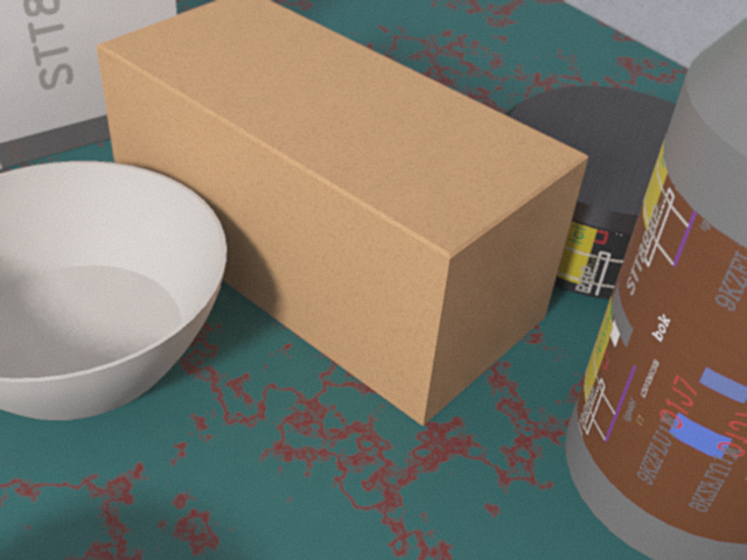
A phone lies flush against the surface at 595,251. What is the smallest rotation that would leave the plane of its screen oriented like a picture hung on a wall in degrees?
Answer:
0 degrees
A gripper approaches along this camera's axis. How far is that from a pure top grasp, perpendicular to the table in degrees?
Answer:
48 degrees
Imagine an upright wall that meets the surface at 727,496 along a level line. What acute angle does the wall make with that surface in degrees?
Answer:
0 degrees
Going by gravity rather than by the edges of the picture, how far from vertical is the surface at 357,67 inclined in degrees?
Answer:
90 degrees
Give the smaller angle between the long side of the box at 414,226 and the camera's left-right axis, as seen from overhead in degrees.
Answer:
42 degrees
